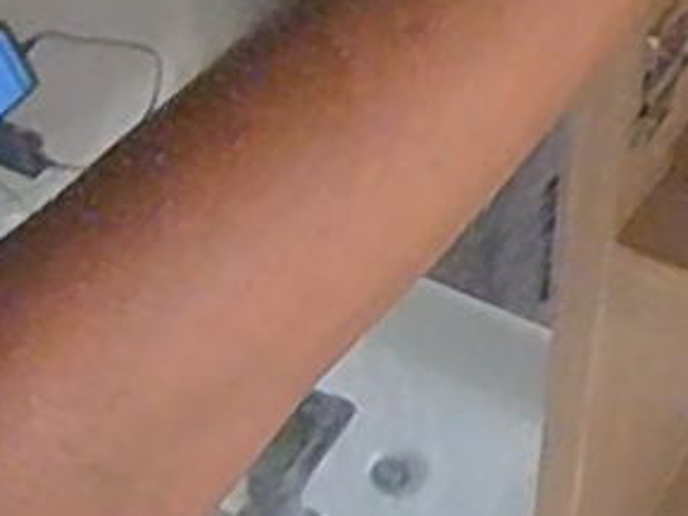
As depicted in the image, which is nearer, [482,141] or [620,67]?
[482,141]

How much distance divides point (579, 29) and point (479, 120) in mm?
36

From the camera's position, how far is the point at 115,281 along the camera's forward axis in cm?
30.3

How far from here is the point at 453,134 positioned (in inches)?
12.90

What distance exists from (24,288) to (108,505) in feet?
0.153

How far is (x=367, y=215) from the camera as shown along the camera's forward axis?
322mm

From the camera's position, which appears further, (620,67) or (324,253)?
(620,67)

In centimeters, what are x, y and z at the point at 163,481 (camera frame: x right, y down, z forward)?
(-3.8, 4.7, 31.6)

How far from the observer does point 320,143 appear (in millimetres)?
312

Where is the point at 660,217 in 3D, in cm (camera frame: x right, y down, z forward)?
(13.5, -1.7, 62.8)

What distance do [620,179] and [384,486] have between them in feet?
3.687

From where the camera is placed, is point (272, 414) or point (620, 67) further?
point (620, 67)

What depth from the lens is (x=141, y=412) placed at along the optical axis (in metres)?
0.300

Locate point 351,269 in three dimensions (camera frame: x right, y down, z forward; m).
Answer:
(0.002, 0.003, 0.325)

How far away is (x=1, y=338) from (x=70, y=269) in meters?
0.019

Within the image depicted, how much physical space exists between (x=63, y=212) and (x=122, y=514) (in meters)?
0.064

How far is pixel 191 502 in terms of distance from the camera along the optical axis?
32.8 cm

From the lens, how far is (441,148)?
327 millimetres

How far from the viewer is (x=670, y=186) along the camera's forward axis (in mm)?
626

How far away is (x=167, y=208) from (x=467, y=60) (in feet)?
0.241

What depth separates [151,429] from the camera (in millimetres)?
305
